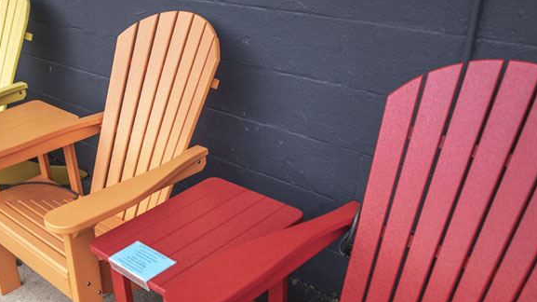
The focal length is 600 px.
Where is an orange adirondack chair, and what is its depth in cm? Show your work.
Position in the image: (120, 169)
Opposite edges: (6, 292), (200, 17)
Span in the image = sqrt((200 - 6)^2 + (292 - 17)^2) = 337 px
True span ≈ 101.2 cm
Distance = focal length * true span / span in the image = 600 * 101.2 / 337 = 180.2 cm
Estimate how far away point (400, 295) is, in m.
1.356
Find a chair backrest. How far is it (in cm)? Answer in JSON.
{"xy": [475, 221], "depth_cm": 125.0}
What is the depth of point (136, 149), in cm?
189.7
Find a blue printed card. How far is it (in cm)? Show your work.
Position in the image: (140, 262)
Opposite edges: (110, 259), (174, 264)
Span in the image = sqrt((174 - 110)^2 + (264 - 259)^2) = 64 px
True span ≈ 14.7 cm
Distance = focal length * true span / span in the image = 600 * 14.7 / 64 = 137.8 cm
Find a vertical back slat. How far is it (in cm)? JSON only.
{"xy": [525, 237], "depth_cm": 118.5}
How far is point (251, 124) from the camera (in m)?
1.920
